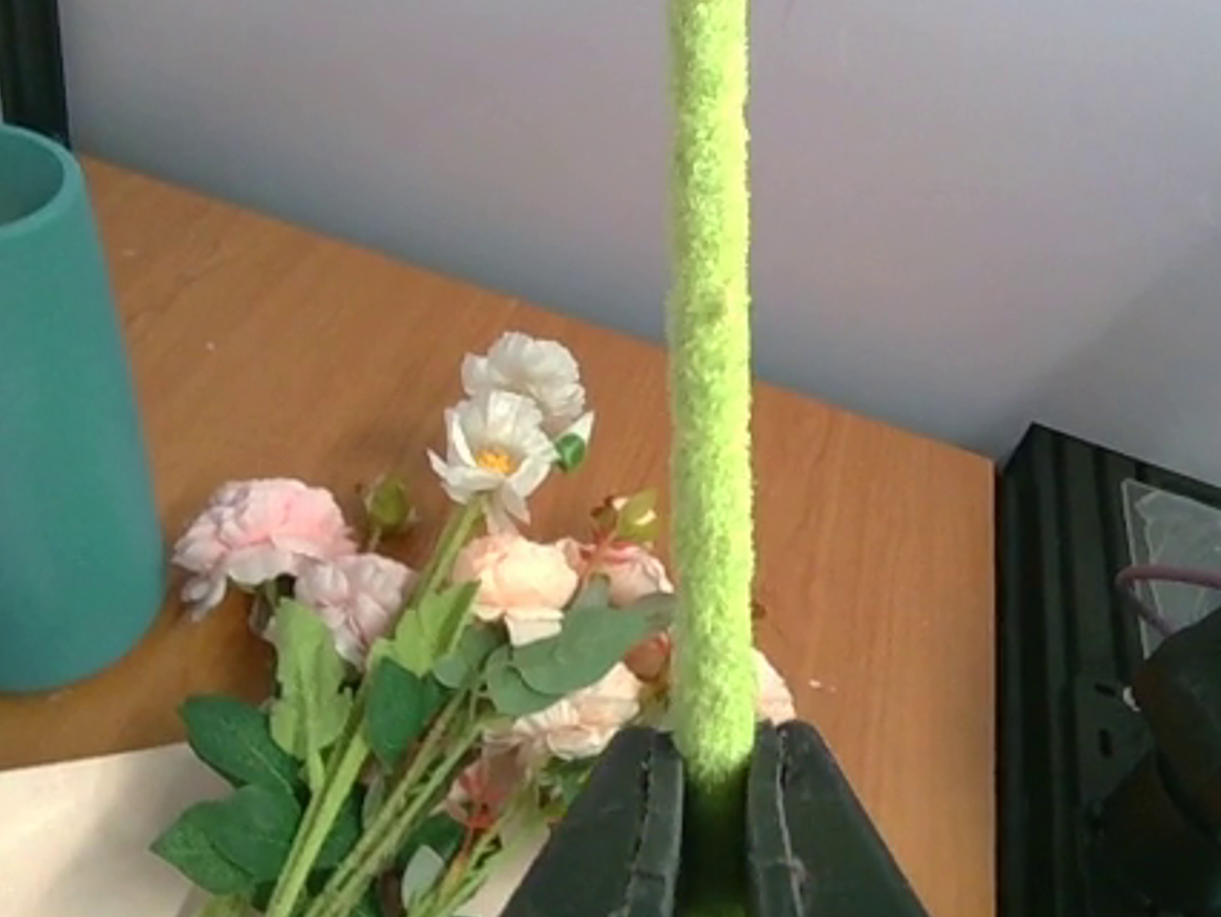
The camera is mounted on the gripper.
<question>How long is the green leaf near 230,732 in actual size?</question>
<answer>0.047 meters</answer>
